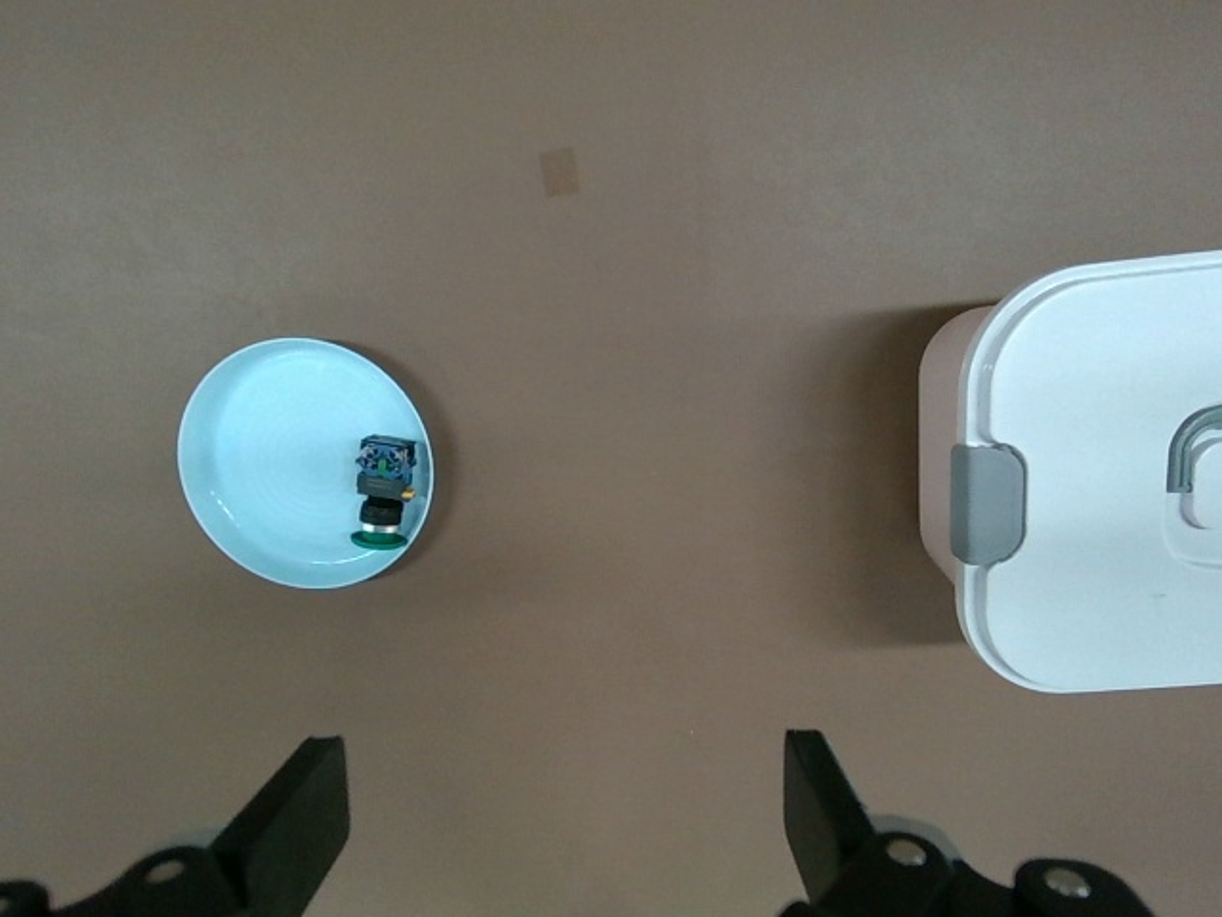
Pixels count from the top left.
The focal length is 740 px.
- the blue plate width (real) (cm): 18
